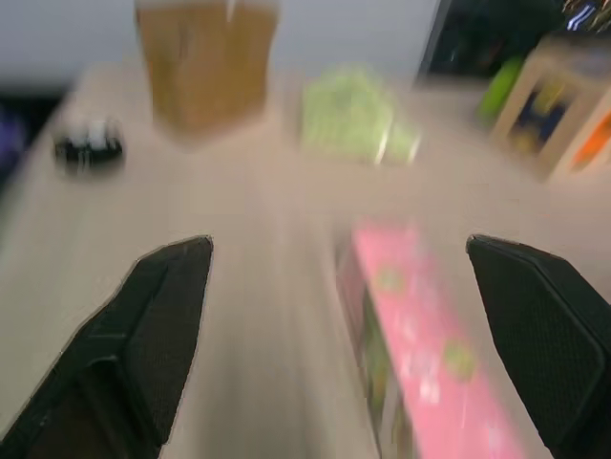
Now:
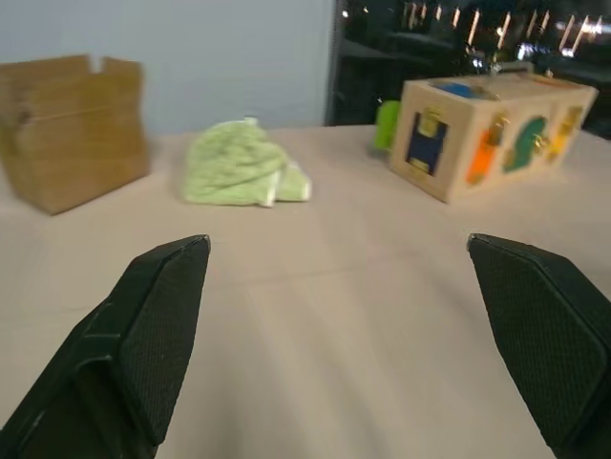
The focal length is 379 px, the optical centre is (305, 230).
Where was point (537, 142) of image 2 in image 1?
out of view
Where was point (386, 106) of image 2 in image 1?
[501, 77]
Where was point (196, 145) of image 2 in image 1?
[312, 94]
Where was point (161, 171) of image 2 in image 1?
[273, 113]
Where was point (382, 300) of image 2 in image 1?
hidden
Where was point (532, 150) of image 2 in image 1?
out of view
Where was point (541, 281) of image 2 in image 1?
on the gripper
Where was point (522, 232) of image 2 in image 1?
out of view
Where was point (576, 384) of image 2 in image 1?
on the gripper
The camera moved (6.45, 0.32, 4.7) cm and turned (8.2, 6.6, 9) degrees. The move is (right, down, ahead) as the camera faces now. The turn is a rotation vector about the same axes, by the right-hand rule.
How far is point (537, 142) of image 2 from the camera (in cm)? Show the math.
Match in image 1: out of view, so can't triangulate
Depth ≈ 49.2 cm
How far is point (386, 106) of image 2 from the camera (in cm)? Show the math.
Match in image 1: (501, 77)
Lens distortion: small
Without the rotation = (501, 77) rotated by (-8.2, -6.6, -9) degrees = (421, 120)
Shift in x = 421 − 386 = 35 px
Pixels from centre = 421 − 305 = 116 px
Depth = (focal length × move right − pixels from centre × move ahead) / shift = (379 × 6.45 − 116 × 4.7) / 35 = (2444.55 − 545.2) / 35 = 1899.35 / 35 = 54.3 cm
